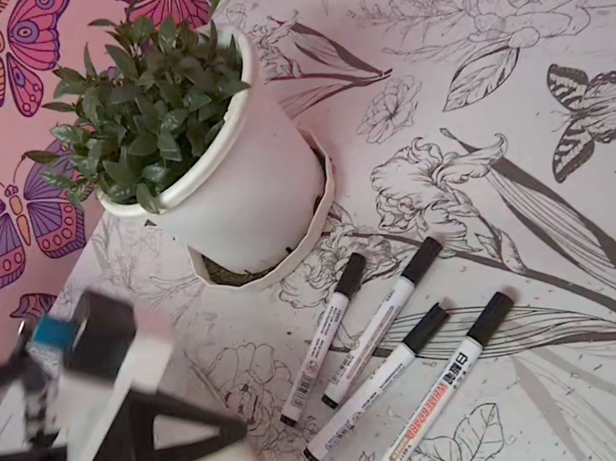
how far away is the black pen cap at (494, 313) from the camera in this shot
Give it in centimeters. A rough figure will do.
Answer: 38cm
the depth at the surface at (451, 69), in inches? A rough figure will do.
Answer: 20in
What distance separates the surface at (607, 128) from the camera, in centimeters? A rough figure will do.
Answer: 41cm
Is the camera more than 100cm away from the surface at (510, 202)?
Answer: no
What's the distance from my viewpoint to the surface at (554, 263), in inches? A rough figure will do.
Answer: 15in
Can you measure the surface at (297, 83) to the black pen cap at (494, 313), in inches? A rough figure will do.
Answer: 13in
